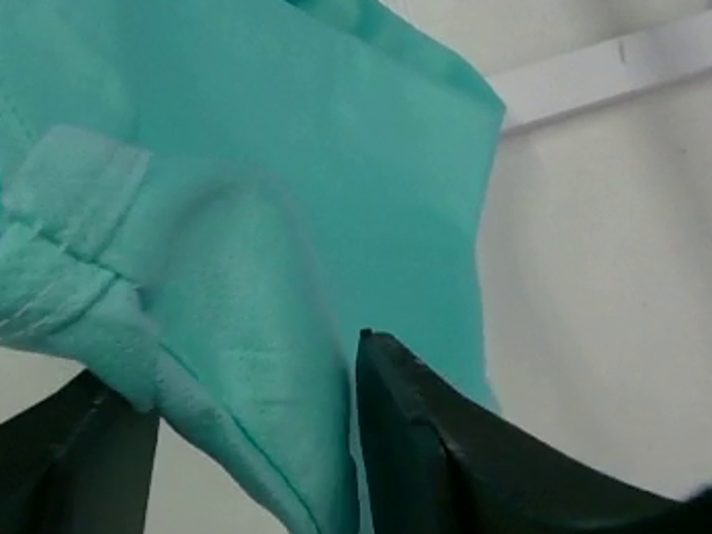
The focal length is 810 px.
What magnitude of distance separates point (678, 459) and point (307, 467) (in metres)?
0.36

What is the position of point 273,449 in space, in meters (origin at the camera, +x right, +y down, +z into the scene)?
(-0.014, 0.029, 0.131)

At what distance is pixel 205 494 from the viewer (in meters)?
0.40

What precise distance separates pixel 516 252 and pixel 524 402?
7.6 centimetres

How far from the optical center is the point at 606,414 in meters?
0.43

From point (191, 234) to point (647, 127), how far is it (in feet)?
1.25

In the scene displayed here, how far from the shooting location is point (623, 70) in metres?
0.43

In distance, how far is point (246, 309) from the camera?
128 millimetres

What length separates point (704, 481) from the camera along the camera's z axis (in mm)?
441

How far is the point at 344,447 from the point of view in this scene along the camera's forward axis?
145 millimetres

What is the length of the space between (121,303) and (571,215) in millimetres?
362

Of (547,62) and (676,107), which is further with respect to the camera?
(676,107)

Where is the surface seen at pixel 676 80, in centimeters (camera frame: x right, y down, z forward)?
(16.5, -9.7, 43.6)

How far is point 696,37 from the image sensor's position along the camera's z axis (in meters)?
0.43

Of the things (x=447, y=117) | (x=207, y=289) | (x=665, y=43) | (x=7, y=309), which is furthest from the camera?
(x=665, y=43)

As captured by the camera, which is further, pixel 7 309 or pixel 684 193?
pixel 684 193

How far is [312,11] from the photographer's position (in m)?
0.40

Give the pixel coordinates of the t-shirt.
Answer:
(203,13)
